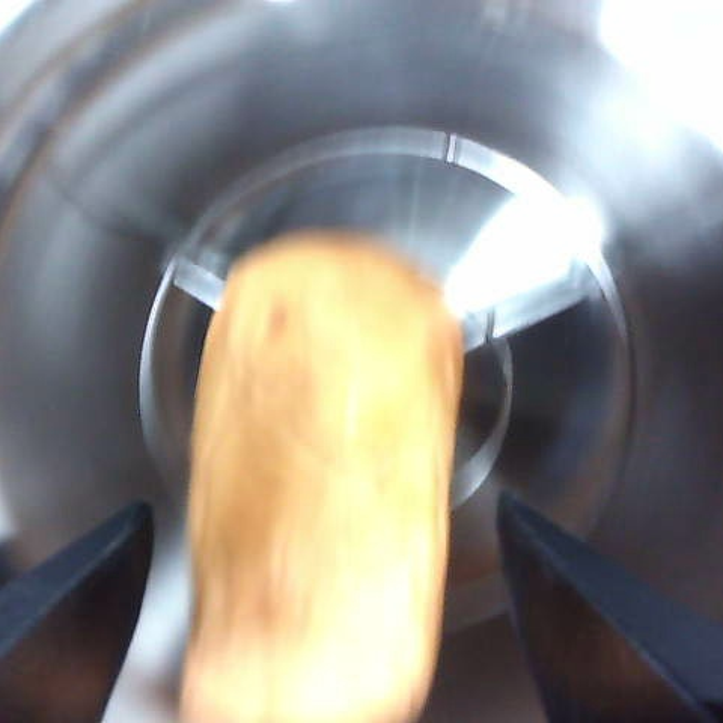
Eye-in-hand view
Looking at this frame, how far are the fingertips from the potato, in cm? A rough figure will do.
2 cm

